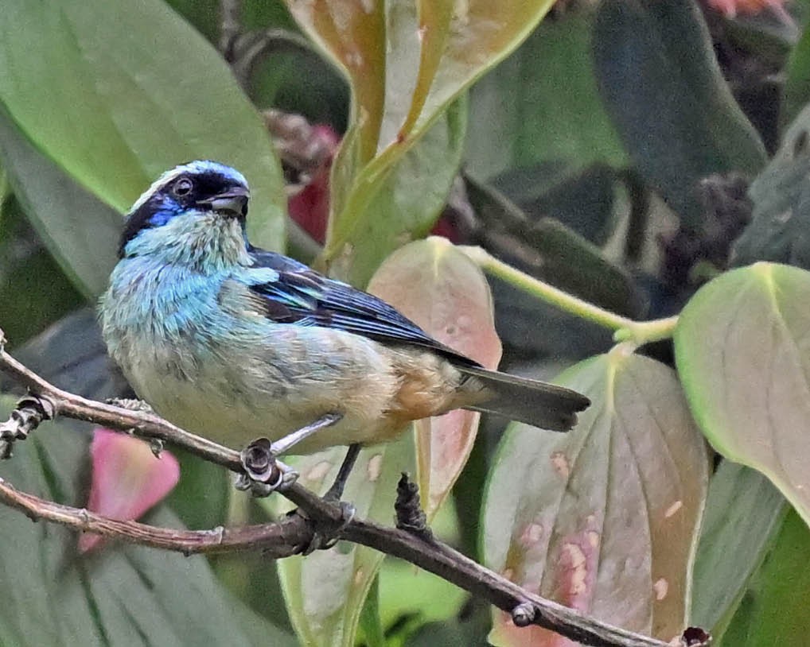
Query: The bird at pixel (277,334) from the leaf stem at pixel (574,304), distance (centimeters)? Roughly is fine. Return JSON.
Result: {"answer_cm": 8}
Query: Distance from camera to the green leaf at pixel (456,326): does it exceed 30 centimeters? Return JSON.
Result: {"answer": true}
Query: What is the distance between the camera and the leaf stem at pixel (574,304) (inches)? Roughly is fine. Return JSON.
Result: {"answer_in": 15}
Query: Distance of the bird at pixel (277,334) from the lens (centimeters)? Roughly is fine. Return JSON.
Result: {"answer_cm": 34}
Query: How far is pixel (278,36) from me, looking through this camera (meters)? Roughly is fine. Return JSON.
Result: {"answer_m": 0.44}
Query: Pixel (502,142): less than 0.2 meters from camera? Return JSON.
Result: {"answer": false}
